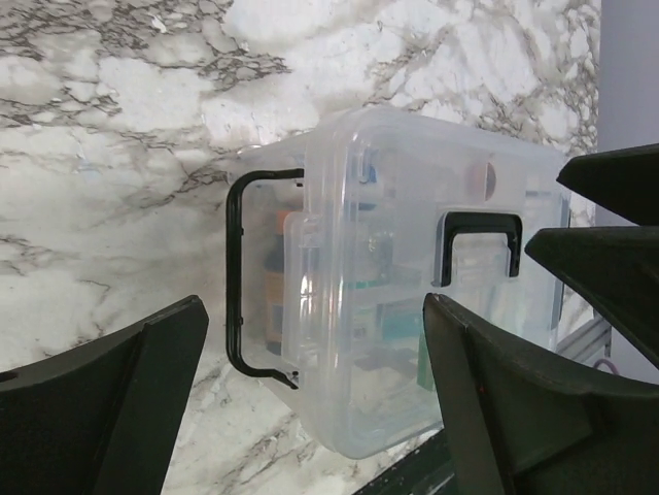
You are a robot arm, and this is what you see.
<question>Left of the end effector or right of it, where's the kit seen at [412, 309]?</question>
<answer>Right</answer>
